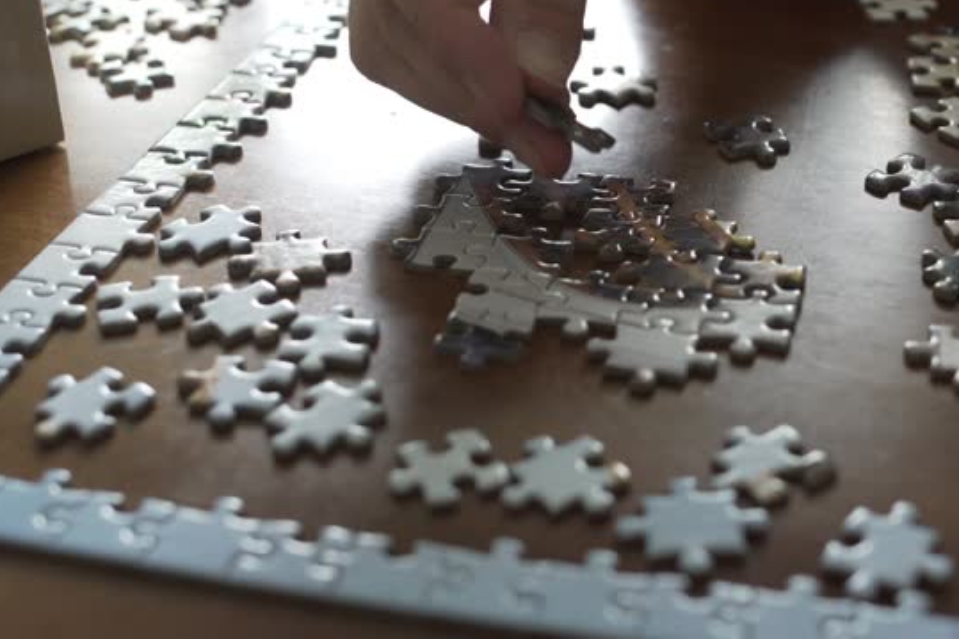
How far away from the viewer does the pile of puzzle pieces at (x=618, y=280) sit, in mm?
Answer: ~457 millimeters
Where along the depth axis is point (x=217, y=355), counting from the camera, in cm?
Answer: ~44 centimeters
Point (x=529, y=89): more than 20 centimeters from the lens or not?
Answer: yes
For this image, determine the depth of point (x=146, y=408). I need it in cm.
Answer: ~42 centimeters
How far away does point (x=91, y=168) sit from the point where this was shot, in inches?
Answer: ~20 inches
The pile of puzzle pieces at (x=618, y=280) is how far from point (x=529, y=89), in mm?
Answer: ~58 millimeters
